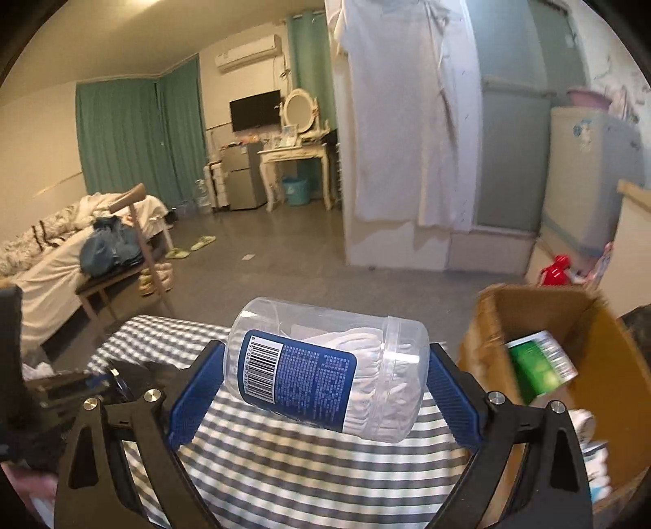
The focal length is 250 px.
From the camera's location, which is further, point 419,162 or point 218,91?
point 218,91

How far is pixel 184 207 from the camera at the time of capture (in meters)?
3.15

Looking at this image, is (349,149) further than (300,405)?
Yes

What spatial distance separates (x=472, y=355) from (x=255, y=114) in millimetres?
3267

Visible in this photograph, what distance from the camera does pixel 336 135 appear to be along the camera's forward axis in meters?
2.27

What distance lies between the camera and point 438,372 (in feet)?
0.30

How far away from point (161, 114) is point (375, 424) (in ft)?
15.20

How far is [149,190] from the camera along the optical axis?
304.3cm

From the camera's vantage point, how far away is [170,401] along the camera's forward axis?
0.07 m

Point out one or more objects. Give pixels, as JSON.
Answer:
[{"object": "clear plastic jar", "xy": [326, 370]}, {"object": "green-labelled can", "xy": [541, 366]}, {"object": "cardboard box", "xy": [594, 366]}, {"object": "red bottle", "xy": [560, 271]}]

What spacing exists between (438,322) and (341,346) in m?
1.10

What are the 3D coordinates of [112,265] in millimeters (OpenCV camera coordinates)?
(-923, -33, 801)

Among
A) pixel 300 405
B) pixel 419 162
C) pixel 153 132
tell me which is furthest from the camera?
pixel 153 132

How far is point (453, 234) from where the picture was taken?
130.0 centimetres

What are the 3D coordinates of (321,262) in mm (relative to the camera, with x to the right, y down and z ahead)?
(-26, -71, 1626)

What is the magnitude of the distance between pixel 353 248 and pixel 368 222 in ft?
0.63

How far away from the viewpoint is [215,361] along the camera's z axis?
9.8cm

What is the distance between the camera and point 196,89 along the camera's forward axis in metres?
2.57
